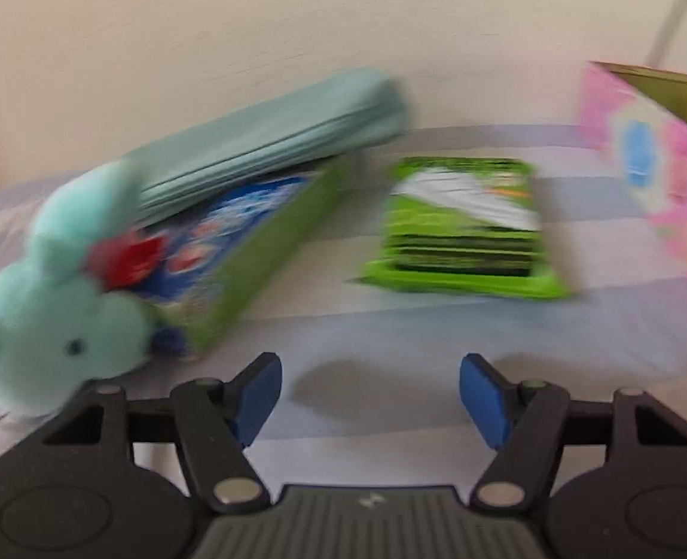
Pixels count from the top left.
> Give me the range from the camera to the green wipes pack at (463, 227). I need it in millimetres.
198 mm.
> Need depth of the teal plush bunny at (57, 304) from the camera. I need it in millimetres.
141 mm.
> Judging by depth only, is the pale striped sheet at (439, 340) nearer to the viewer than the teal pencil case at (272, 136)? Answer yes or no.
Yes.
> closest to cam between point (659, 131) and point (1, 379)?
Point (1, 379).
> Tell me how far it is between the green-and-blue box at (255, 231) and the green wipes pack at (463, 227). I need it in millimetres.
95 mm.
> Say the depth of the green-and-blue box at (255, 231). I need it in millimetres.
200 mm.
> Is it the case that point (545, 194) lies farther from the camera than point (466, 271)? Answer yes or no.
Yes.
